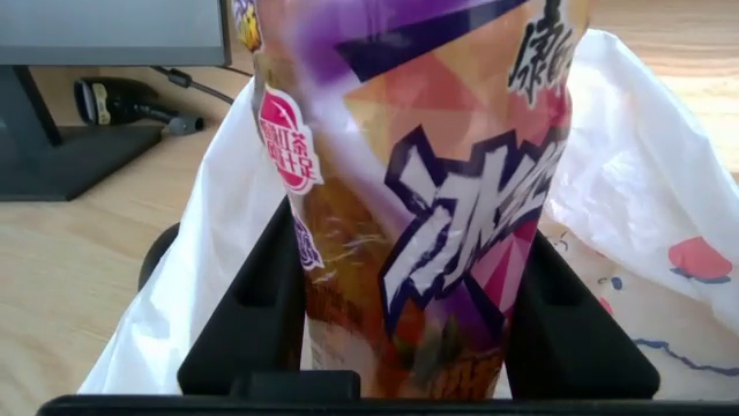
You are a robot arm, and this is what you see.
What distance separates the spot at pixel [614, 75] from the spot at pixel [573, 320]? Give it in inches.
Somewhere around 6.2 in.

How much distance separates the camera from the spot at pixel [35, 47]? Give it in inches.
It's roughly 12.8 in from the lens.

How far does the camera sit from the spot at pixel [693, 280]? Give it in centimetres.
18.6 cm from the camera.

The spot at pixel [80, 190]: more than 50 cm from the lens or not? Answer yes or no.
No

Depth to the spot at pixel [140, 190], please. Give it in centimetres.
The camera is 33.6 cm from the spot at pixel [140, 190].

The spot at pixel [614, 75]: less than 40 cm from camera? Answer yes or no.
Yes

